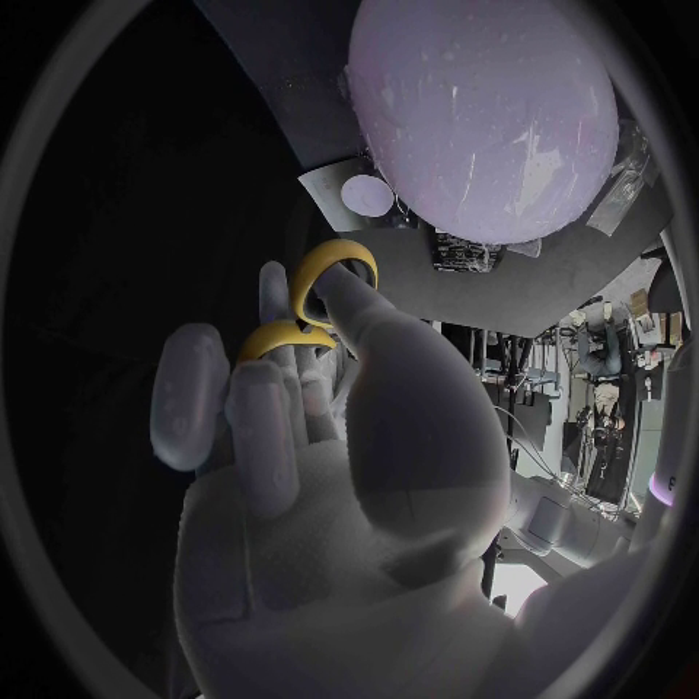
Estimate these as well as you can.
[request] How far does the spot at pixel x=503, y=222 lie from the point of view of this shot? No need to be exact. Write numbers in words.
[reply] Seventy-nine millimetres.
[request] Who is nearer to the camera, the spot at pixel x=450, y=172 or the spot at pixel x=204, y=168?
[reply] The spot at pixel x=450, y=172.
[request] Would you say the spot at pixel x=322, y=192 is behind the spot at pixel x=492, y=278, depth-wise, from the camera's view? Yes or no?
[reply] No.
